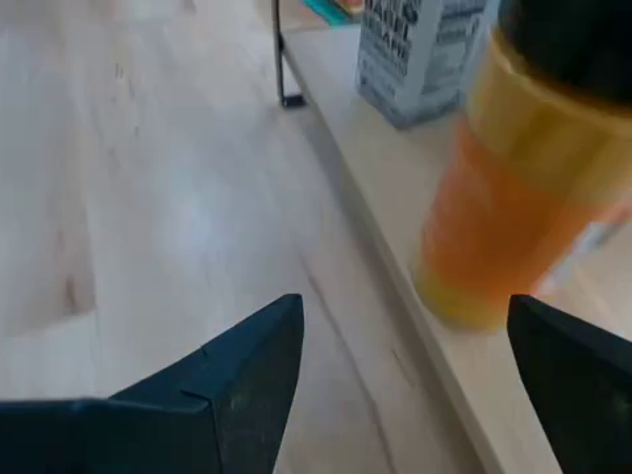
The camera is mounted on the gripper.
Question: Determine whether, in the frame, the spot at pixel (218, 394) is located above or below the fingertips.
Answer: below

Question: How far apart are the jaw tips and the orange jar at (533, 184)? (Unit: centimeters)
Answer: about 4.3cm

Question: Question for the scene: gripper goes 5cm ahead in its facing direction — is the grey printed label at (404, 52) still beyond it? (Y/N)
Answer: Y

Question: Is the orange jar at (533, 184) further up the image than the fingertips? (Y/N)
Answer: Y

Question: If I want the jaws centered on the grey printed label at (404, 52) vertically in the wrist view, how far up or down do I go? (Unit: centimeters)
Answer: up 6.6cm

